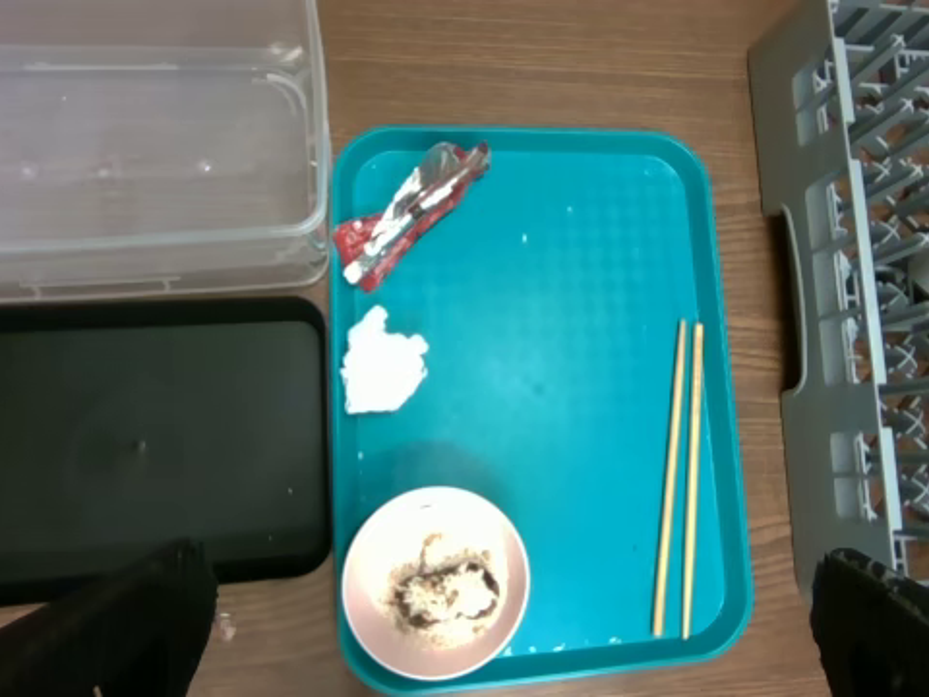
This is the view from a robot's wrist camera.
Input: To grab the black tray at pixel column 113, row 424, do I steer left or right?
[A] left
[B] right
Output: [A] left
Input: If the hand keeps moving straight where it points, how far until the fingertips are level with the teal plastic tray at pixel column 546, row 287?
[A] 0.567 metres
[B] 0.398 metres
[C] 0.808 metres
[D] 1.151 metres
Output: [B] 0.398 metres
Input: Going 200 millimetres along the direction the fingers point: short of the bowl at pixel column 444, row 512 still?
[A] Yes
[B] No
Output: [A] Yes
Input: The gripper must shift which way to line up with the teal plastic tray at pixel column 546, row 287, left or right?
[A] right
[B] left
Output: [A] right
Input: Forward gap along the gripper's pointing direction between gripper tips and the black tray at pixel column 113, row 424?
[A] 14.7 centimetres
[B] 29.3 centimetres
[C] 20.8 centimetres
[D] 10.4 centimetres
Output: [B] 29.3 centimetres
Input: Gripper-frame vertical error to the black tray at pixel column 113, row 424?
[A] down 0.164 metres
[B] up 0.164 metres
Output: [A] down 0.164 metres
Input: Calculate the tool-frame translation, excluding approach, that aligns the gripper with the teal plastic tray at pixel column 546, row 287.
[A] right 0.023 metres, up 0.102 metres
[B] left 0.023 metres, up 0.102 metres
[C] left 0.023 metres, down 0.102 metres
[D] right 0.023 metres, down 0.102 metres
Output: [D] right 0.023 metres, down 0.102 metres
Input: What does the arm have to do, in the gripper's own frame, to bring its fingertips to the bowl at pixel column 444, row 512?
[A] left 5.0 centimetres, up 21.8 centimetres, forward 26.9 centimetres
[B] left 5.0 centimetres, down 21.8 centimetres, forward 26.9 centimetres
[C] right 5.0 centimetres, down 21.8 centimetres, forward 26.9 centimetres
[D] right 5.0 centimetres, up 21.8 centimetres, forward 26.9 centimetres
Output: [B] left 5.0 centimetres, down 21.8 centimetres, forward 26.9 centimetres
